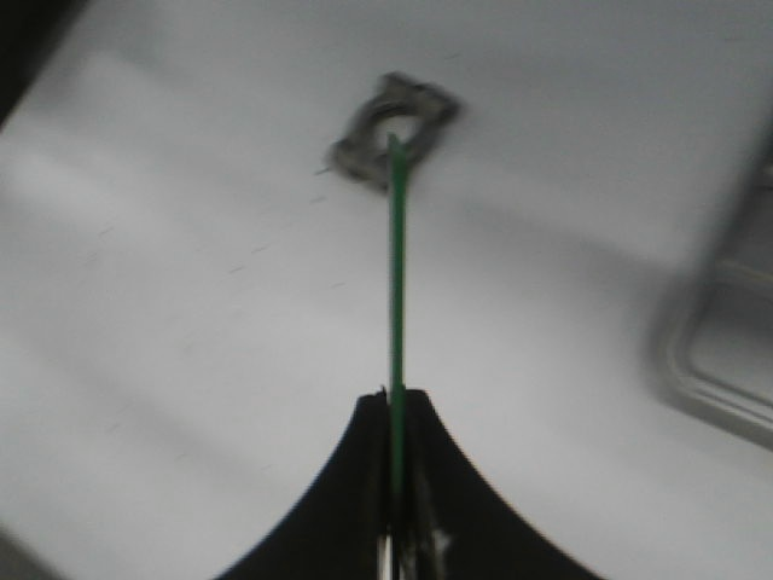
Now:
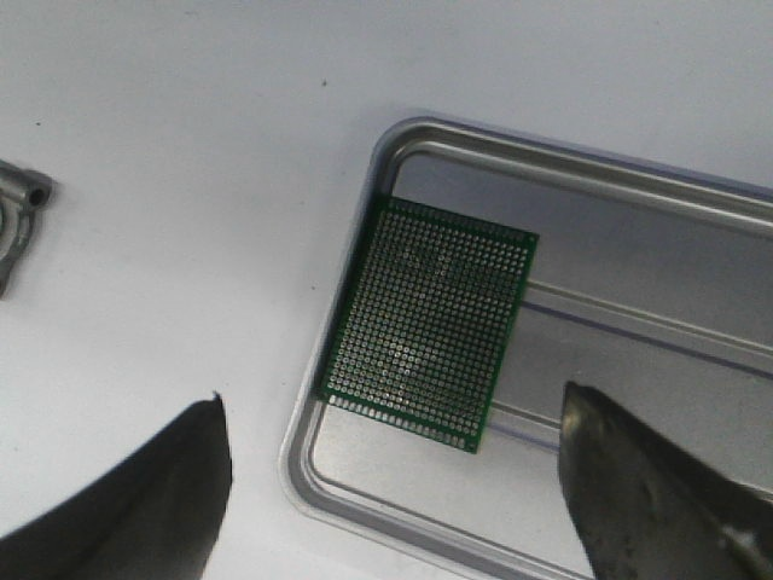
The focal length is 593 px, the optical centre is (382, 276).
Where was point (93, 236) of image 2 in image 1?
[488, 149]
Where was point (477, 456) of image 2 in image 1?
out of view
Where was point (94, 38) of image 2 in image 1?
out of view
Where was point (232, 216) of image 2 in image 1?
[621, 141]
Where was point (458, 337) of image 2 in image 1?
out of view
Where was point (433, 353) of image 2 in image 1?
out of view
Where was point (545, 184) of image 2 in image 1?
out of view
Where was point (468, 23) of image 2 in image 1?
out of view
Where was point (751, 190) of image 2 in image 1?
out of view
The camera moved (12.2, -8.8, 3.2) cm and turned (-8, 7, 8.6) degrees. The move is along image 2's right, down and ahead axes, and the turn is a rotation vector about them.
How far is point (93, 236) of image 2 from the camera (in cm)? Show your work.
Same point in image 1: (488, 149)
Lens distortion: small
Corrected for the turn = (488, 149) rotated by (8, -7, -8.6) degrees = (391, 52)
Shift in x = 391 − 93 = 298 px
Pixels from centre = 391 − 382 = 9 px
Depth = (focal length × move right − pixels from centre × move ahead) / shift = (593 × 12.2 − 9 × 3.2) / 298 = (7234.6 − 28.8) / 298 = 7205.8 / 298 = 24.2 cm
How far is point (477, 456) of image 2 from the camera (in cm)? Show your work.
Same point in image 1: out of view, so can't triangulate
Depth ≈ 21.1 cm
